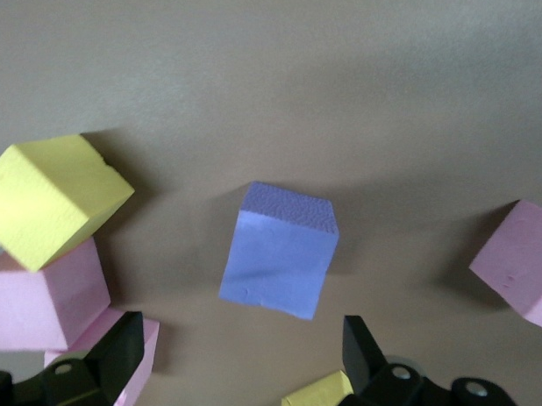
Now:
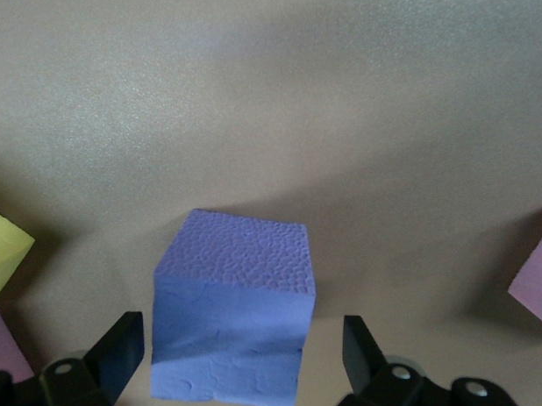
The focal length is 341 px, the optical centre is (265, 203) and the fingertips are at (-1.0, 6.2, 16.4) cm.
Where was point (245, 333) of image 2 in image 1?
[290, 257]
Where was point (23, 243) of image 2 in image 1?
[126, 192]
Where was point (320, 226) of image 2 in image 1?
[340, 204]
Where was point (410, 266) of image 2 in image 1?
[401, 240]
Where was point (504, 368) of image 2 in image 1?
[464, 330]
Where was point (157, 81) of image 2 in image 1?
[243, 90]
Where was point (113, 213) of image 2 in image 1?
[194, 178]
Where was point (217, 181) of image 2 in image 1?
[272, 164]
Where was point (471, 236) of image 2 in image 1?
[446, 223]
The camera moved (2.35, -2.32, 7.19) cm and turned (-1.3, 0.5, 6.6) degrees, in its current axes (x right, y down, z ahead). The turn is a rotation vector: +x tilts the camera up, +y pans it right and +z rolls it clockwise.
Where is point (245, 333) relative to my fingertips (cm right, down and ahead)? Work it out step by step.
Match in image 1: (290, 257)
Lens distortion: small
With the camera's turn undone = (290, 257) rotated by (1.3, -0.5, -6.6) degrees = (293, 246)
Parallax in y = 246 - 333 = -87 px
Pixels from centre = 246 - 203 = 43 px
Depth = (focal length * move down - pixels from centre * move ahead) / parallax = (341 * (-2.32) - 43 * 7.19) / (-87) = (-791.12 - 309.17) / (-87) = -1100.29 / (-87) = 12.6 cm
Right of the camera = (x - centre x) * depth / focal length = (245 - 265) * 12.6 / 341 = -0.7 cm
Down from the camera = (y - centre y) * depth / focal length = (333 - 203) * 12.6 / 341 = 4.8 cm
From the fingertips = (right, down, depth) - fingertips = (-0.7, 4.8, 12.6) - (-1.0, 6.2, 16.4) = (0.3, -1.4, -3.8) cm
Between the fingers? maybe
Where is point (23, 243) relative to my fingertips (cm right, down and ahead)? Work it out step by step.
Match in image 1: (126, 192)
Lens distortion: small
With the camera's turn undone = (126, 192) rotated by (1.3, -0.5, -6.6) degrees = (122, 201)
Parallax in x = 122 - 23 = 99 px
Pixels from centre = 122 - 265 = -143 px
Depth = (focal length * move right - pixels from centre * move ahead) / parallax = (341 * 2.35 - (-143) * 7.19) / 99 = (801.35 - (-1028.17)) / 99 = 1829.52 / 99 = 18.5 cm
Right of the camera: about -13.3 cm
Down from the camera: about 2.2 cm
From the fingertips = (right, down, depth) - fingertips = (-13.3, 2.2, 18.5) - (-1.0, 6.2, 16.4) = (-12.3, -4.0, 2.1) cm
Between the fingers? no
